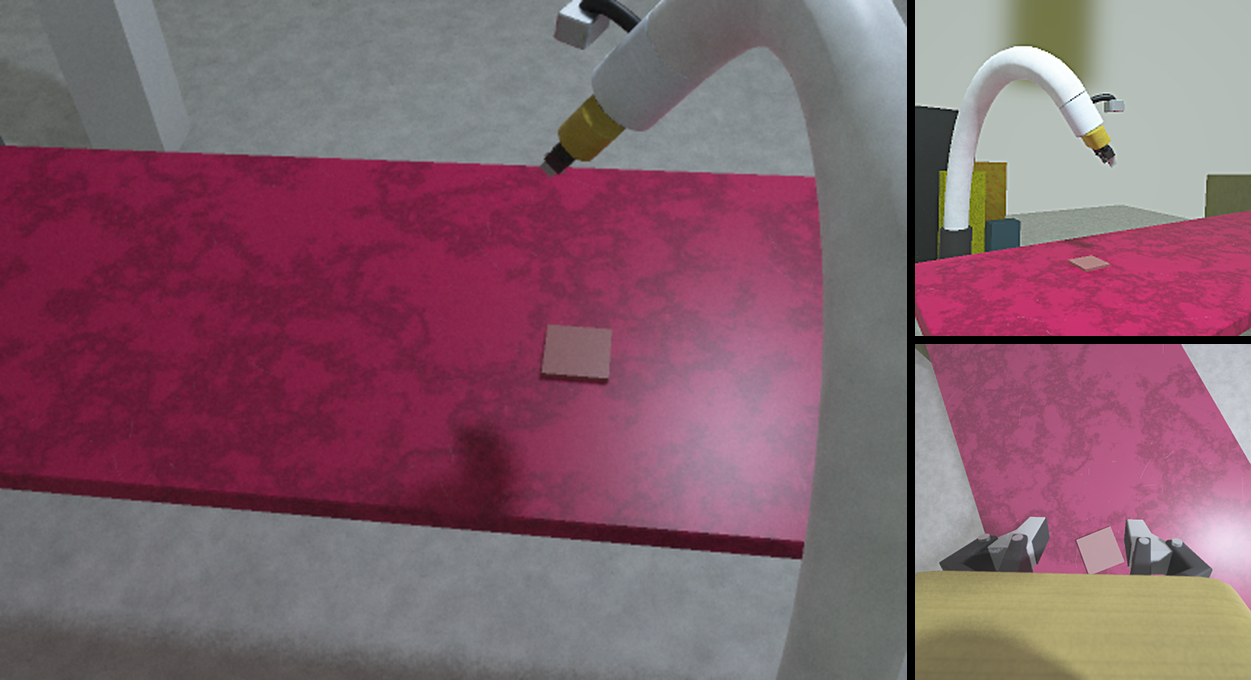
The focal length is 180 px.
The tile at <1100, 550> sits thirty-three centimetres from the camera.
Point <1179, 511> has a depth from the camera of thirty-one centimetres.
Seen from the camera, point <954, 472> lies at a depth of one hundred forty-four centimetres.
